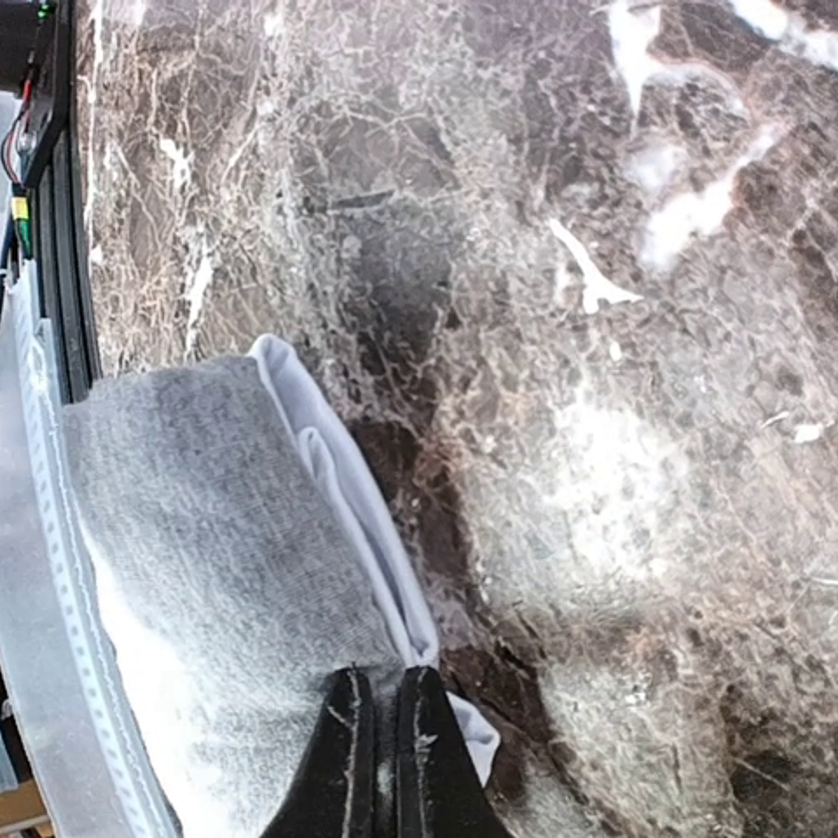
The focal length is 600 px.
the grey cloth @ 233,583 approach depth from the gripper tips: 1.1 cm
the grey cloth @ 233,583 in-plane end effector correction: 2.5 cm left / 2.2 cm up
